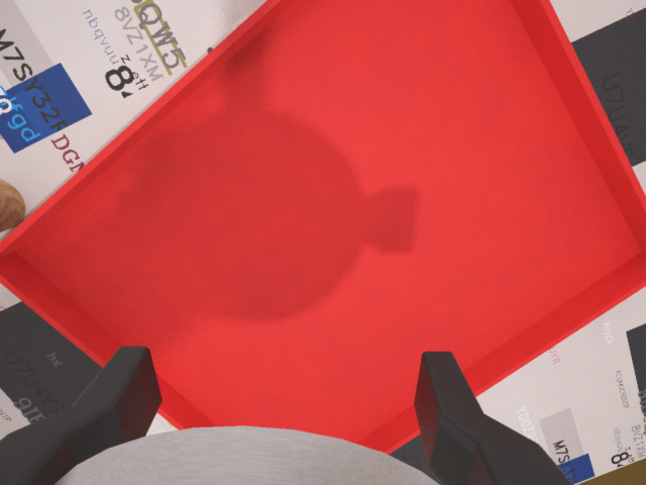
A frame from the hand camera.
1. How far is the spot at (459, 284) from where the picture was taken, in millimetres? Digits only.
250
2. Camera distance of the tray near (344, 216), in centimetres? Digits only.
23.0
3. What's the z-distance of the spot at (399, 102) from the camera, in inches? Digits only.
8.4
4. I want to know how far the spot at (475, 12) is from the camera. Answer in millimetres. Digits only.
201
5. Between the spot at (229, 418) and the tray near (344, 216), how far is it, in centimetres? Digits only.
16.4
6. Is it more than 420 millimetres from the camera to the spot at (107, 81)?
no
